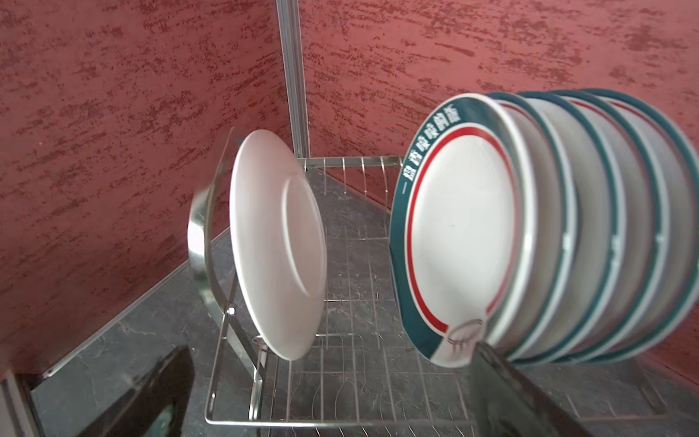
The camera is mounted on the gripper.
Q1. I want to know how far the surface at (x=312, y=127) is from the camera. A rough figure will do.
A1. I'd say 78 centimeters.

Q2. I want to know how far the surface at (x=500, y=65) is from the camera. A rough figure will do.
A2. I'd say 43 centimeters.

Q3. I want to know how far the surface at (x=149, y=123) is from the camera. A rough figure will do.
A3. I'd say 47 centimeters.

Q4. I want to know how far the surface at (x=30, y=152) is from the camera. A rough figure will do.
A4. I'd say 37 centimeters.

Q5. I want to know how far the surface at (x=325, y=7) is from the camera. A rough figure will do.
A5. I'd say 54 centimeters.

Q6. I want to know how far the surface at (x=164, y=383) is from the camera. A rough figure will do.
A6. I'd say 8 centimeters.

